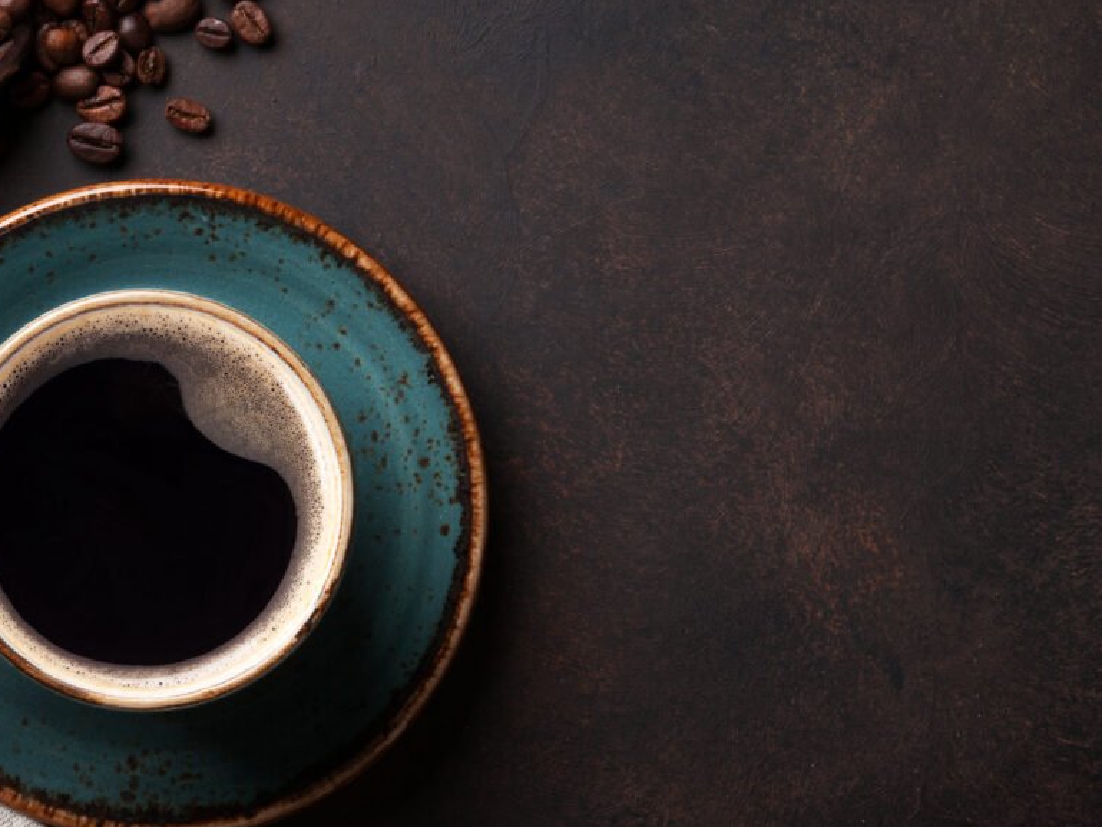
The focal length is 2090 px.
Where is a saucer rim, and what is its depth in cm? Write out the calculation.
Position in the image: (439, 642)
Endpoints: (75, 191), (265, 821)
Size in pixels = sqrt((265 - 75)**2 + (821 - 191)**2) = 658 px
True size ~ 15.3 cm
Distance from the camera = focal length * true size / size in pixels = 2090 * 15.3 / 658 = 48.6 cm
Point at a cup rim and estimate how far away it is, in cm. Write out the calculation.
Position in the image: (142, 697)
Endpoints: (39, 317), (245, 684)
Size in pixels = sqrt((245 - 39)**2 + (684 - 317)**2) = 421 px
True size ~ 8.8 cm
Distance from the camera = focal length * true size / size in pixels = 2090 * 8.8 / 421 = 43.7 cm
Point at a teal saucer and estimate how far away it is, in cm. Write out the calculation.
Position in the image: (381, 553)
Endpoints: (103, 189), (245, 826)
Size in pixels = sqrt((245 - 103)**2 + (826 - 189)**2) = 653 px
True size ~ 15.1 cm
Distance from the camera = focal length * true size / size in pixels = 2090 * 15.1 / 653 = 48.3 cm
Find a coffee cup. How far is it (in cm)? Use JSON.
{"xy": [129, 505], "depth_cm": 44.8}
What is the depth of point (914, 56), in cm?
54.3
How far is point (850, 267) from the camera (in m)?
0.538
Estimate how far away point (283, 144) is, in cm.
53.2
